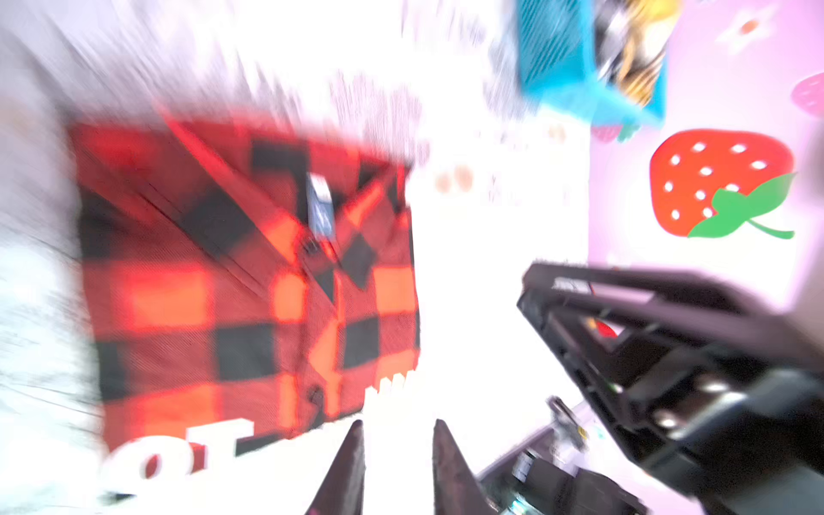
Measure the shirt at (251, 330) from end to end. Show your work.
Real size ≈ 22.5 cm
Opposite edges: (237, 124), (259, 446)
Size in pixels = √((259 − 237)² + (446 − 124)²) = 323 px
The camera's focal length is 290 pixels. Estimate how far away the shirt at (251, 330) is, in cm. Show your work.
Depth = focal length × real size / size in pixels = 290 × 22.5 / 323 = 20.2 cm
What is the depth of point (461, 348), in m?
0.358
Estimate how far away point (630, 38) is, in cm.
42.2
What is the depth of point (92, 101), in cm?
16.4
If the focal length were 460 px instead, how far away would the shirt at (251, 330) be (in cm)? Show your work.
Depth = focal length × real size / size in pixels = 460 × 22.5 / 323 = 32.0 cm
